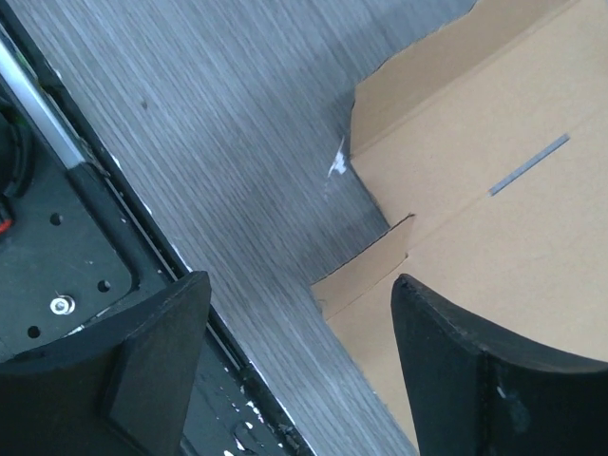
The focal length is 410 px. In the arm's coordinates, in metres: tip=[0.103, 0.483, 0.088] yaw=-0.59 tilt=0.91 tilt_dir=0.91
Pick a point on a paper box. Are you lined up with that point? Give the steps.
Paper box: pixel (524, 191)
Going straight down, the gripper lands at: (286, 270)
Offset right in the picture ≈ 0.138 m
Offset up in the picture ≈ 0.045 m
Picture right, in the arm's axes = (cos(yaw), sin(yaw)) = (cos(-0.59), sin(-0.59)) = (0.831, -0.556)
Picture up, in the arm's axes = (-sin(yaw), cos(yaw)) = (0.556, 0.831)
Move = offset right × picture right + offset up × picture up = 0.138 × (0.831, -0.556) + 0.045 × (0.556, 0.831) = (0.140, -0.039) m
Target = tip + move = (0.103, 0.483) + (0.140, -0.039) = (0.243, 0.444) m
Distance to move = √(0.140² + (-0.039)²) = 0.145 m
Lined up (within 0.02 m)? 0.145 ≥ 0.02, so no
